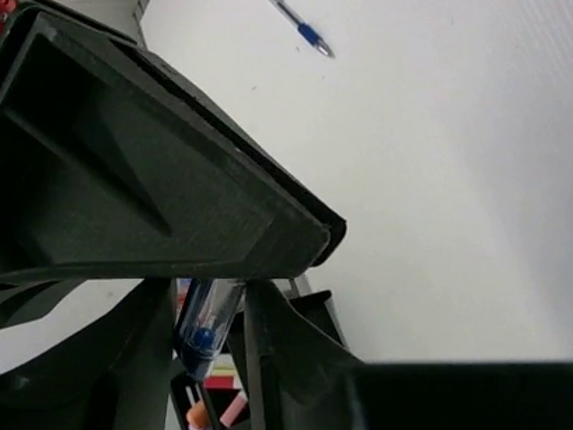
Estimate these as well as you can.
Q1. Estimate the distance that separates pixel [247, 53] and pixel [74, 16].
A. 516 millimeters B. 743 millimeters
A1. A

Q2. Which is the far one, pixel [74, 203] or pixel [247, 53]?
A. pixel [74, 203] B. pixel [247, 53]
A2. B

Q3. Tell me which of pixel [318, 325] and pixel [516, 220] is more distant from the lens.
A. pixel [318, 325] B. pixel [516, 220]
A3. A

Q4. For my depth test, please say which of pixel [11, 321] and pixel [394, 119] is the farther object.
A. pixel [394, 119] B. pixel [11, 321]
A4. A

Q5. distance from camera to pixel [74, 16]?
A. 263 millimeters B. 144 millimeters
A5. B

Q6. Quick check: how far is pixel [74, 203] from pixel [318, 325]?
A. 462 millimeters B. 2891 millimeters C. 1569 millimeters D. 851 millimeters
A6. A

